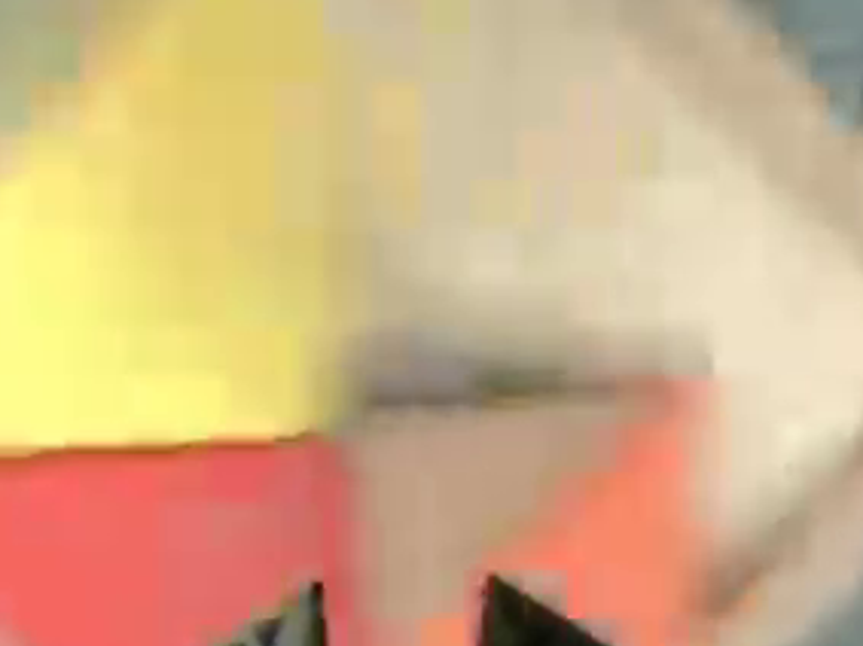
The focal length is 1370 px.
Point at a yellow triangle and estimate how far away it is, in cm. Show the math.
Position in the image: (126, 291)
Endpoints: (32, 127), (337, 390)
Size in the image = √((337 - 32)² + (390 - 127)²) = 403 px
True size ≈ 4.4 cm
Depth = focal length × true size / size in the image = 1370 × 4.4 / 403 = 15.0 cm
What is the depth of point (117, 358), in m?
0.155
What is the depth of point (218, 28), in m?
0.148
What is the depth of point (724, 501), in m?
0.166
